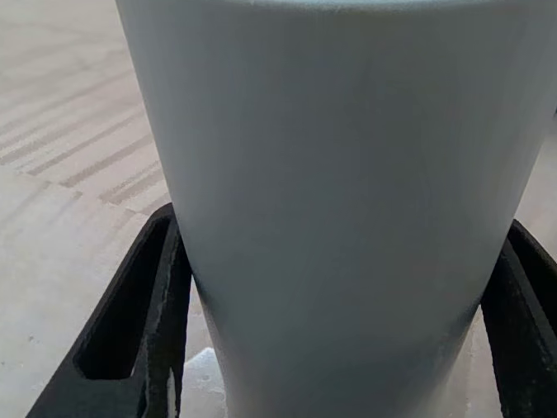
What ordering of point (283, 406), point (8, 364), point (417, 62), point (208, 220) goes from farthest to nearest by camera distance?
1. point (8, 364)
2. point (283, 406)
3. point (208, 220)
4. point (417, 62)

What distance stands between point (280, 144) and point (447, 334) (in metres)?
0.055

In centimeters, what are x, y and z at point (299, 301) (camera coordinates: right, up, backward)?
(0.3, -1.5, -8.4)

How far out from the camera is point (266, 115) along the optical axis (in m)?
0.062

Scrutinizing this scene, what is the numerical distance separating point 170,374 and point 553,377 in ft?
0.192

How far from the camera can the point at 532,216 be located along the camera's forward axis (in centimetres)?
21.7

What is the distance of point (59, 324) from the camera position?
172 mm

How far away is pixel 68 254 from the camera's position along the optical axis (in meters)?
0.201

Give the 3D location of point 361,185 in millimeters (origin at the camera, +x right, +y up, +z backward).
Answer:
(10, 3, -67)

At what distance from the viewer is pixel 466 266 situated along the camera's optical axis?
0.278 ft

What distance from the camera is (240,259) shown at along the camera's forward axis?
0.271ft

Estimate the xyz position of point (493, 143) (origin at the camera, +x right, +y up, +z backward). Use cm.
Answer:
(2.7, 0.8, -6.8)

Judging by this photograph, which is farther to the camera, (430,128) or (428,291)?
(428,291)

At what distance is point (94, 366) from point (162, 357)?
0.011 m

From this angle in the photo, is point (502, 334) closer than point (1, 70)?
Yes

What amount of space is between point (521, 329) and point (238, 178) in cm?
5.4

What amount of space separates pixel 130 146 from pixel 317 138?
0.215 m

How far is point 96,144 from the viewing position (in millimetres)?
267

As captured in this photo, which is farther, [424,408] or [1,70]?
[1,70]

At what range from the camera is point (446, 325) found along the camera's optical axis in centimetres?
9.4

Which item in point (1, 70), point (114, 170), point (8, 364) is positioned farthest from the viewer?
point (1, 70)

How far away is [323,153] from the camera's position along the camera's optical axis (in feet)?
0.211
